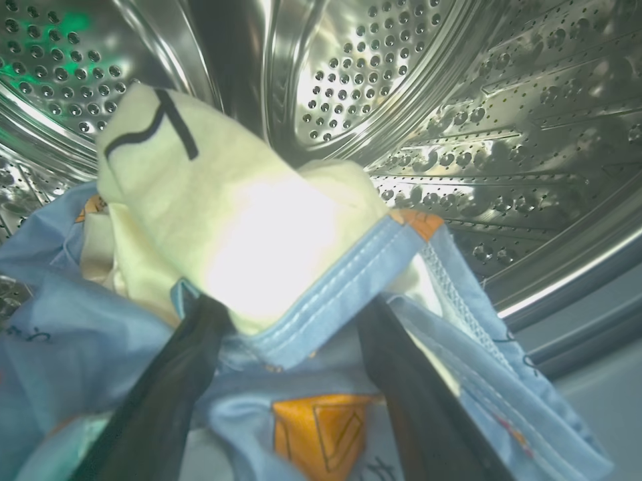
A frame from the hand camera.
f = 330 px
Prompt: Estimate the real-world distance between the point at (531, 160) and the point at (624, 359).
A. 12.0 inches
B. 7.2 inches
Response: B

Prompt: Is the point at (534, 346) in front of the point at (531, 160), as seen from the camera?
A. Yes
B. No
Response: A

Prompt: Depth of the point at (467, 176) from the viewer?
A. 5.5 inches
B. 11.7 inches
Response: B

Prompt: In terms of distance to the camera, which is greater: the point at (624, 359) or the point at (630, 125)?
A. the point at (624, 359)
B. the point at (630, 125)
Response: B

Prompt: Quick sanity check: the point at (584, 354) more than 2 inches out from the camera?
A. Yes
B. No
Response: A

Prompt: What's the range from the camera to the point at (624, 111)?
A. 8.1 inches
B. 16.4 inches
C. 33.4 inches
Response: A

